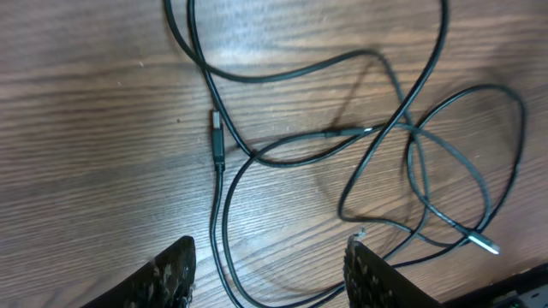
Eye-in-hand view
The separation between the fingertips and the plug near [217, 140] measures 13.1 centimetres.
